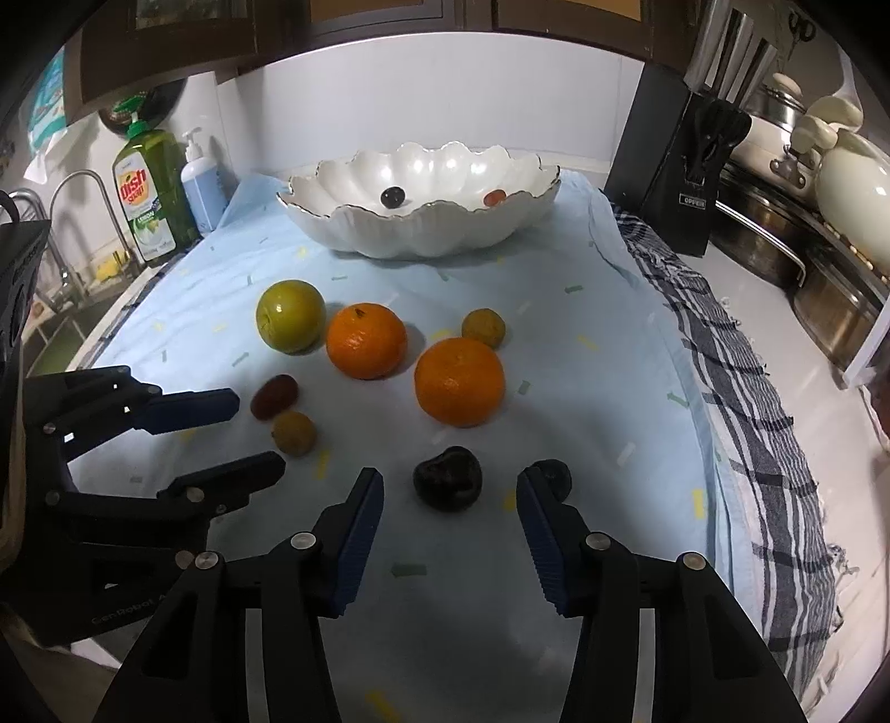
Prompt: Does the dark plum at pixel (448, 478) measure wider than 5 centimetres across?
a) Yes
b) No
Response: b

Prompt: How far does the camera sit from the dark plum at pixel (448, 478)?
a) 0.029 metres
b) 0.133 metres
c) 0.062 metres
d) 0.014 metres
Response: b

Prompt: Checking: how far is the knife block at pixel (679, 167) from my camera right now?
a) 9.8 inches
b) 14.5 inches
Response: a

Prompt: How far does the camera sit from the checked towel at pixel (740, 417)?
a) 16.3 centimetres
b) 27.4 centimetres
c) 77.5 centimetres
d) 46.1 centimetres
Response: a

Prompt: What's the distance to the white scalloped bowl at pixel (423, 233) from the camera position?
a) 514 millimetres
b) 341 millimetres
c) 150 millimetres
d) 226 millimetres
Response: d

